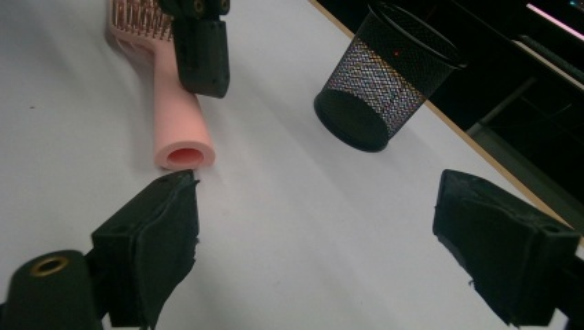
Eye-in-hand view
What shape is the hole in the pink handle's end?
Round

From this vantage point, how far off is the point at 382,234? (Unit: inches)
Around 8.2 inches

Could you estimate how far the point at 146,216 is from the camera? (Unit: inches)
Around 2.5 inches

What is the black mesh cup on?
The black mesh cup is on a white table.

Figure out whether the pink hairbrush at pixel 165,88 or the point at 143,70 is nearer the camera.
The pink hairbrush at pixel 165,88

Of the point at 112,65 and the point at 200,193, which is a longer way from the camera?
The point at 112,65

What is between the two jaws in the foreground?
The foreground jaws are open and holding nothing.

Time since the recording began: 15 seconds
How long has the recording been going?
The recording has been going for 15 seconds.

